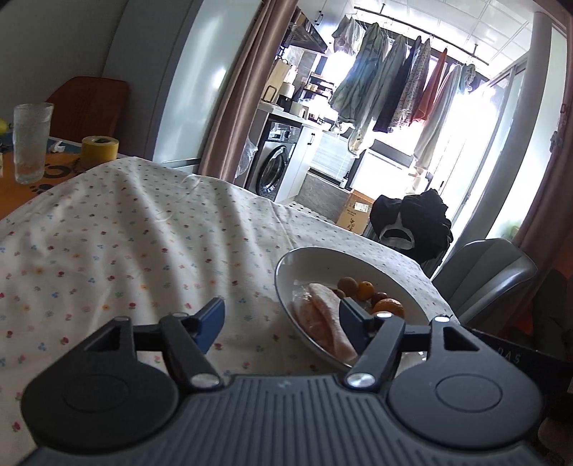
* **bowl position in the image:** (308, 256)
